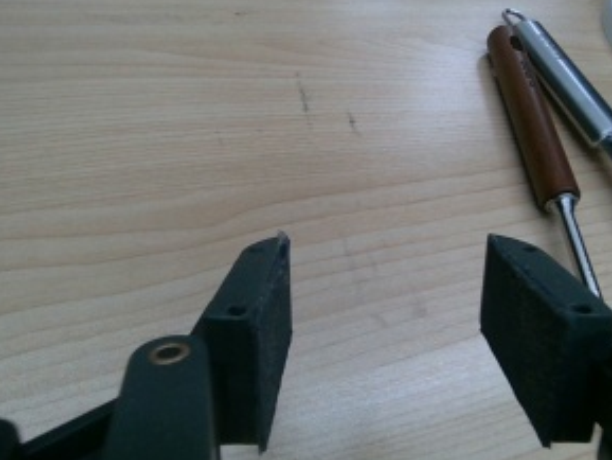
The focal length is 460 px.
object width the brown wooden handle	1.8 cm
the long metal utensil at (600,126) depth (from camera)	22.6 cm
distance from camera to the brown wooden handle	20.7 cm
